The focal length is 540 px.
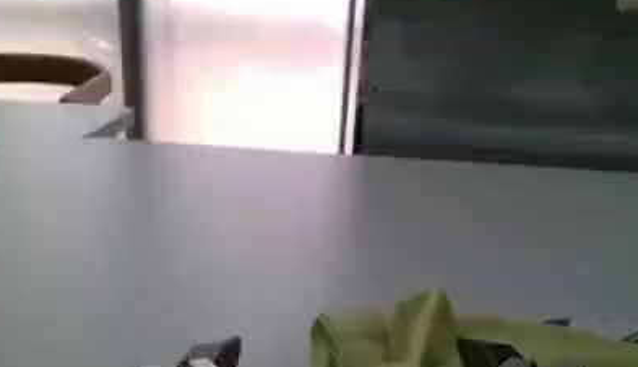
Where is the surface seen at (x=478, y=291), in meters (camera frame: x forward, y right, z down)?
(0.336, 0.101, 0.069)

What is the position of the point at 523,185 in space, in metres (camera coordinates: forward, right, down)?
(0.568, 0.216, 0.003)

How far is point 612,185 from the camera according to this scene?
0.589 m

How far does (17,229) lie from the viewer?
382 mm

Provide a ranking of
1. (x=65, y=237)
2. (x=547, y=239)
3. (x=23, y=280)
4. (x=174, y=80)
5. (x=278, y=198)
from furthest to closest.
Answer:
(x=174, y=80)
(x=278, y=198)
(x=547, y=239)
(x=65, y=237)
(x=23, y=280)

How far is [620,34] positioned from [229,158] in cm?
131.8

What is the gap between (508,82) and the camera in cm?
151.6

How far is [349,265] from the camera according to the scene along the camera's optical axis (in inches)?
14.20

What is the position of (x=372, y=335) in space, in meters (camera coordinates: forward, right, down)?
(0.261, 0.026, 0.075)

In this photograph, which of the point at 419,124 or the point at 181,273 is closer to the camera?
the point at 181,273

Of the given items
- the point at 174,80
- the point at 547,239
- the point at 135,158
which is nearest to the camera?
the point at 547,239

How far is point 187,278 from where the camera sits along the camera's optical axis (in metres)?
0.329

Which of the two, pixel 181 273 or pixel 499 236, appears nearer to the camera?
pixel 181 273

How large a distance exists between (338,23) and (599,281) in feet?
4.699

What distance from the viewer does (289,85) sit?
1.744m

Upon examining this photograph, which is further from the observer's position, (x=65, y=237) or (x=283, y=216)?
(x=283, y=216)

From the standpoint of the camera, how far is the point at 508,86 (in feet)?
4.992

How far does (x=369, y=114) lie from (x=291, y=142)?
0.599 m

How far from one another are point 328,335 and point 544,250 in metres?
0.226

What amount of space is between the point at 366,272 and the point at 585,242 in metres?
0.195

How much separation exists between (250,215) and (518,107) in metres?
1.176

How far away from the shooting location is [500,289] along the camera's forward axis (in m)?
0.341

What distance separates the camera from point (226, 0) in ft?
5.546
